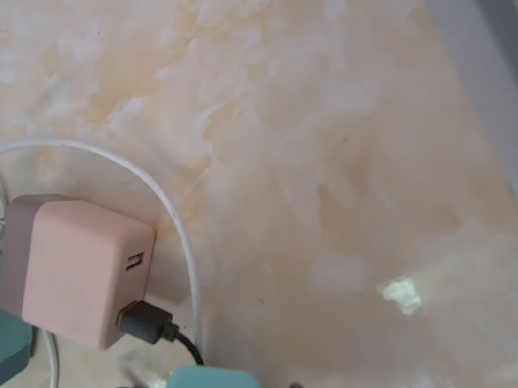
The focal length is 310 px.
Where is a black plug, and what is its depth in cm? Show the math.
Pixel: (145, 320)
Opposite edges: (122, 311), (176, 335)
Size in pixels = √((176 - 122)² + (335 - 311)²) = 59 px
Real size ≈ 2.0 cm
Depth = focal length × real size / size in pixels = 310 × 2.0 / 59 = 10.5 cm
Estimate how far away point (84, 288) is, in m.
0.101
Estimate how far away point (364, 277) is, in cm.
9.9
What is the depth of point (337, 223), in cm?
10.0
